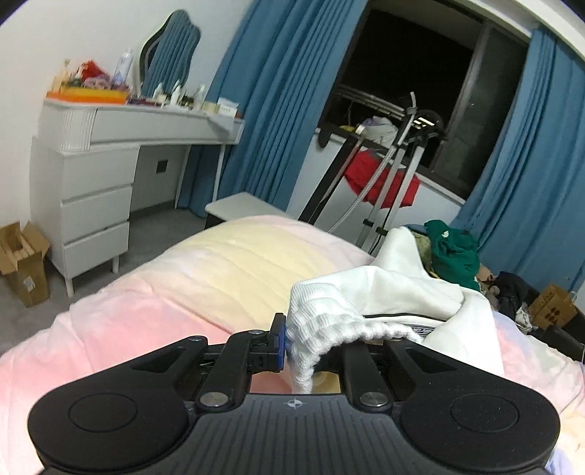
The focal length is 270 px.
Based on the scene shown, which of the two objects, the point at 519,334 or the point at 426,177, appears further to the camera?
the point at 426,177

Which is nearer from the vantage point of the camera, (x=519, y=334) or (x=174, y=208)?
(x=519, y=334)

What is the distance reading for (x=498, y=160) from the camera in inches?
49.32

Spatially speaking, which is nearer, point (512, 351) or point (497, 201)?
point (512, 351)

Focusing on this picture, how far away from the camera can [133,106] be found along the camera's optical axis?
2.521 ft

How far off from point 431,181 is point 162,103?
1.60 meters

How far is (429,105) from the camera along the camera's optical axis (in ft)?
5.02

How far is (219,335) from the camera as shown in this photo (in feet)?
0.94

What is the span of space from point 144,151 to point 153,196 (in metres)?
0.38

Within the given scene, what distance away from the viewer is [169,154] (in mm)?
1614

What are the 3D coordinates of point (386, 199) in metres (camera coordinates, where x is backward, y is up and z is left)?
(-1.345, 0.289, -0.466)

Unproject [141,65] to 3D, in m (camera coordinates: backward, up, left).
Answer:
(-0.967, 0.964, 0.782)

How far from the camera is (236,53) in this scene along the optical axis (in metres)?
1.50

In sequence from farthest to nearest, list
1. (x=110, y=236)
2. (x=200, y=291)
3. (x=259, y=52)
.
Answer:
1. (x=259, y=52)
2. (x=110, y=236)
3. (x=200, y=291)

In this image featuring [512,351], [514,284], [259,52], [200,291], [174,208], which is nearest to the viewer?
[200,291]

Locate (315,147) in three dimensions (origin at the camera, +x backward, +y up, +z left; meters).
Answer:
(-1.720, 0.721, -0.128)

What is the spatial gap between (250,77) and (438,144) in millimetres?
1357

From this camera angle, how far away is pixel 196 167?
6.006ft

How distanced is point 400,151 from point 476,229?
83.6cm

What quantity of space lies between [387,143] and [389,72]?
583 mm

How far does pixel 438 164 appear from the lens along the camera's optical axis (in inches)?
63.32

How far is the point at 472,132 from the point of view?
4.778ft

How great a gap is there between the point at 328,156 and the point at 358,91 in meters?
0.58
